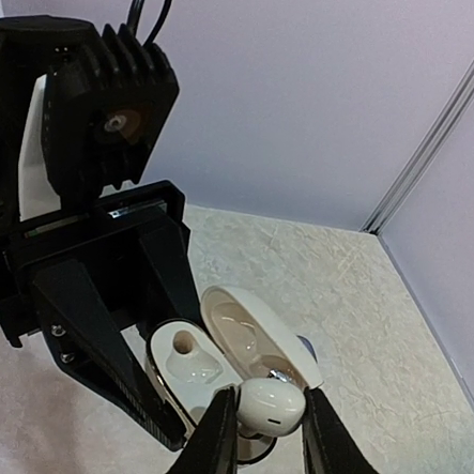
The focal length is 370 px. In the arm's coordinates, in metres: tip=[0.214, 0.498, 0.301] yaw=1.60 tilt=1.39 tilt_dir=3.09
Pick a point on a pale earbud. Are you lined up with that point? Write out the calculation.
Pale earbud: at (271, 408)
Spot straight below the gripper: (268, 404)
Error right in the image ≈ -0.003 m
Error up in the image ≈ -0.006 m
Image right, in the arm's axes = (cos(yaw), sin(yaw)) = (cos(1.60), sin(1.60)) = (-0.029, 1.000)
Image up, in the arm's axes = (-sin(yaw), cos(yaw)) = (-1.000, -0.029)
Move = error right × image right + error up × image up = -0.003 × (-0.029, 1.000) + (-0.006) × (-1.000, -0.029) = (0.006, -0.003) m
New position = tip + move = (0.214, 0.498) + (0.006, -0.003) = (0.220, 0.495) m
Length of the move = √(0.006² + (-0.003)²) = 0.007 m
Lined up (within 0.02 m)? 0.007 < 0.02, so yes
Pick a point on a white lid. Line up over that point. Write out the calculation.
White lid: at (257, 341)
Spot straight below the gripper: (268, 404)
Error right in the image ≈ -0.003 m
Error up in the image ≈ 0.021 m
Image right, in the arm's axes = (cos(yaw), sin(yaw)) = (cos(1.60), sin(1.60)) = (-0.029, 1.000)
Image up, in the arm's axes = (-sin(yaw), cos(yaw)) = (-1.000, -0.029)
Move = error right × image right + error up × image up = -0.003 × (-0.029, 1.000) + 0.021 × (-1.000, -0.029) = (-0.021, -0.004) m
New position = tip + move = (0.214, 0.498) + (-0.021, -0.004) = (0.193, 0.494) m
Length of the move = √((-0.021)² + (-0.004)²) = 0.021 m
Lined up before moving (within 0.02 m)? 0.021 ≥ 0.02, so no
